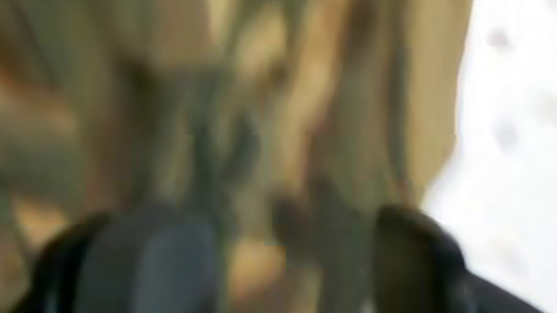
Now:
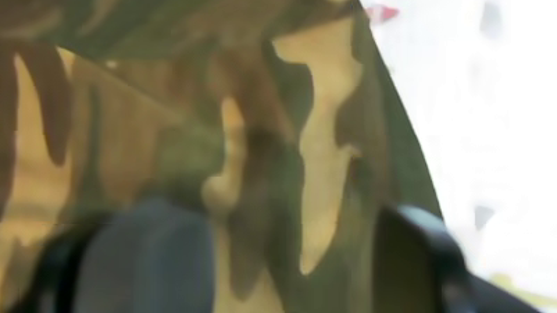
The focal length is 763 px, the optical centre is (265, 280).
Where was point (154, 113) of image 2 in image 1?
out of view
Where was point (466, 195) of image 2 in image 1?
out of view
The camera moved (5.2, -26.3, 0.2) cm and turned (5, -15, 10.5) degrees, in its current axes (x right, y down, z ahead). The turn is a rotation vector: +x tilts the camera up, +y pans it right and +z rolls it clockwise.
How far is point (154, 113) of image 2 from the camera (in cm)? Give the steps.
In image 1: out of view, so can't triangulate
Depth by eye ≈ 18.4 cm
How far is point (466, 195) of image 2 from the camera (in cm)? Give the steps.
In image 1: out of view, so can't triangulate
Depth by eye ≈ 18.8 cm
